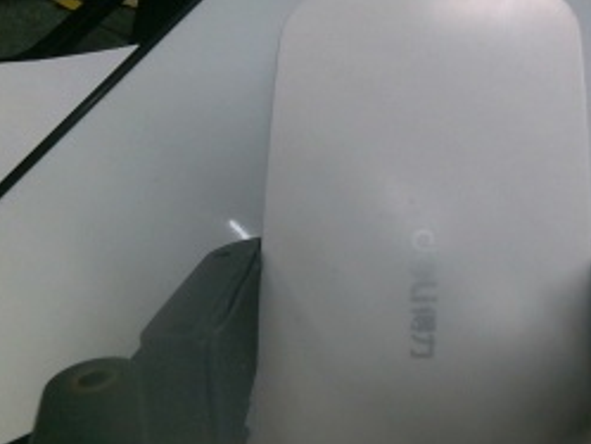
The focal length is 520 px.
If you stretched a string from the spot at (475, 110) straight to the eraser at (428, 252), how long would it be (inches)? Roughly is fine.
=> About 1 inch.
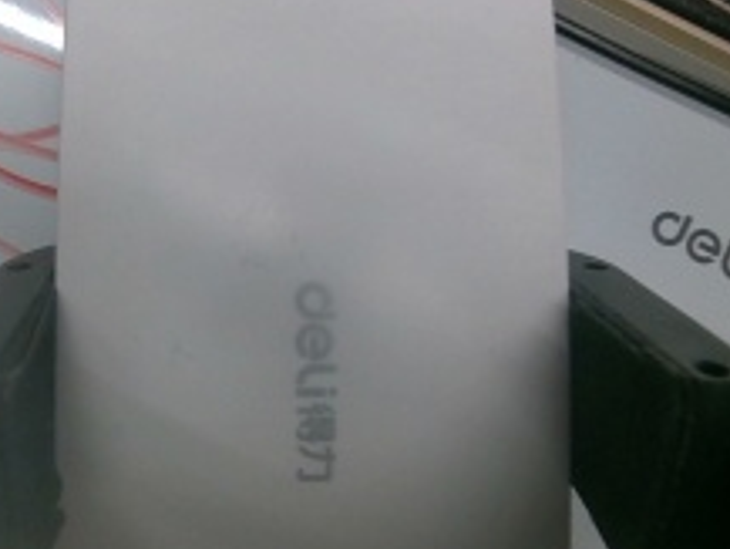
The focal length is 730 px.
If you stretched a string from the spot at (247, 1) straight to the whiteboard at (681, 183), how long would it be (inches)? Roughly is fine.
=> About 3 inches.
